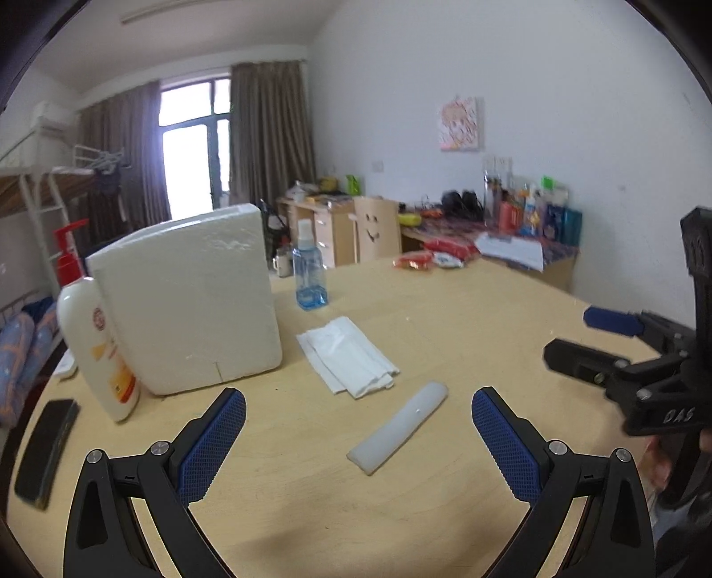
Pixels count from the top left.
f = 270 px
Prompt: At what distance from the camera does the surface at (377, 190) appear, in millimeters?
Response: 2071 mm.

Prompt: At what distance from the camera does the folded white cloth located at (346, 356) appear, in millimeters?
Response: 275 mm.

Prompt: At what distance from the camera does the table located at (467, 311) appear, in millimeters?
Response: 372 mm.

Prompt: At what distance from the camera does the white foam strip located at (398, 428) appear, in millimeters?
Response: 193 mm.

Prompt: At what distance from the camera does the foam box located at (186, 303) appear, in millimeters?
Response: 204 mm.

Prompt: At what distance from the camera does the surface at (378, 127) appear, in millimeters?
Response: 1784 mm.

